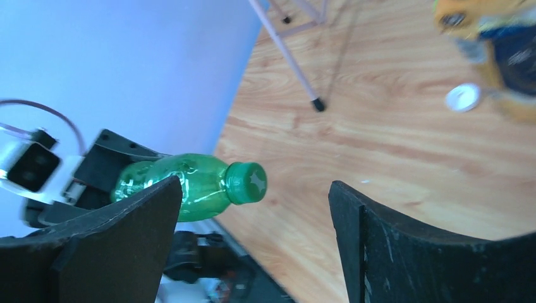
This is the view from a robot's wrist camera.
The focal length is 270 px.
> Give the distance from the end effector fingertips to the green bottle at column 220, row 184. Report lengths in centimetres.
5.9 centimetres away.
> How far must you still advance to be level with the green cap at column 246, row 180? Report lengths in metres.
Still 0.024 metres.
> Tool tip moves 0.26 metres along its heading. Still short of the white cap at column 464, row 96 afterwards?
nope
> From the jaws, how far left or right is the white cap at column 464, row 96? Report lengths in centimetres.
Close to 24.1 centimetres to the right.
